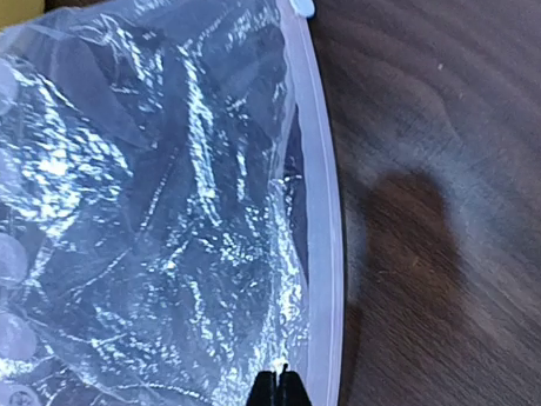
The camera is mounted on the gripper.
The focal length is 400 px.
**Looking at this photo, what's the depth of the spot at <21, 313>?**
164 millimeters

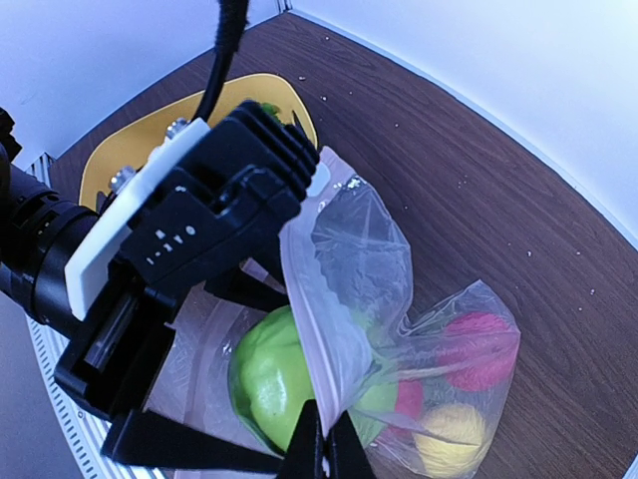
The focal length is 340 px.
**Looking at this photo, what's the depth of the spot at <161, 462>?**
89 millimeters

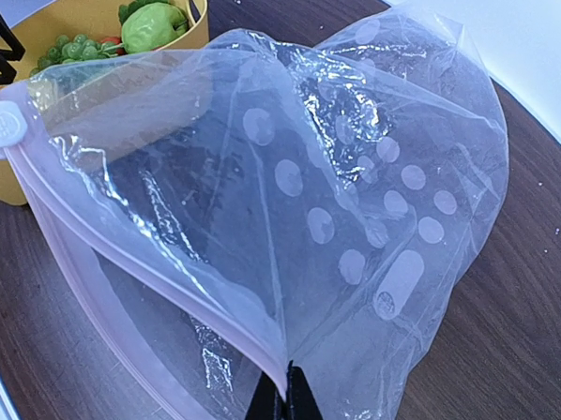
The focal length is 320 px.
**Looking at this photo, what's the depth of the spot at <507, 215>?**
273 millimeters

